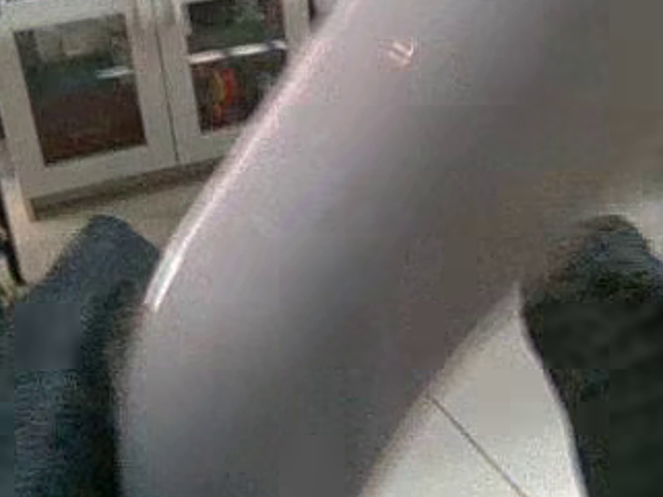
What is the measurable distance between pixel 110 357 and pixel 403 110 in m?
0.032

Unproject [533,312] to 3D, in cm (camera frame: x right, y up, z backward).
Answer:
(2.1, -0.7, -9.0)

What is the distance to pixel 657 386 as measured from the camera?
73mm

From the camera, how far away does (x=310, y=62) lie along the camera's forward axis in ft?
0.226

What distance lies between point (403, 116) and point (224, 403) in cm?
2.6

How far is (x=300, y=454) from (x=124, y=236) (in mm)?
36

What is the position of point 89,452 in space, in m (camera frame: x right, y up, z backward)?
(-0.018, -0.015, -0.061)

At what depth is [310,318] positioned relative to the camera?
64 millimetres

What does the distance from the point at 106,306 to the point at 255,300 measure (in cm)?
1.6

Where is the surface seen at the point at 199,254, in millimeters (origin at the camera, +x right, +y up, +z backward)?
(-11, 0, -67)

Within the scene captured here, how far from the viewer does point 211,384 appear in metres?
0.066

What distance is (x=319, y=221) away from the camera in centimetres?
6.3

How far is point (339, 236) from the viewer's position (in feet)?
0.205

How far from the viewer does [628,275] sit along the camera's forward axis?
0.080m

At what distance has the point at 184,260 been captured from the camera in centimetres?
6.8

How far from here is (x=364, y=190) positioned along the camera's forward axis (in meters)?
0.062
